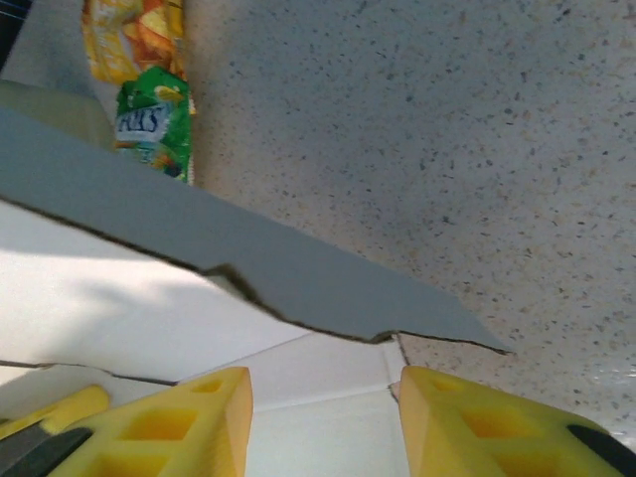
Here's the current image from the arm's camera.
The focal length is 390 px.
Operator: camera to the spot at (604, 129) distance pls
Use centimetres.
Robot: 16.0 cm.
Operator: How far apart are the spot at (437, 228) and the spot at (496, 80) in real space, point to point? Use centimetres.
Robot: 7.6 cm.
Operator: Please tell me the depth of the spot at (279, 15) as seen from the camera. Use centimetres.
Robot: 25.2 cm.
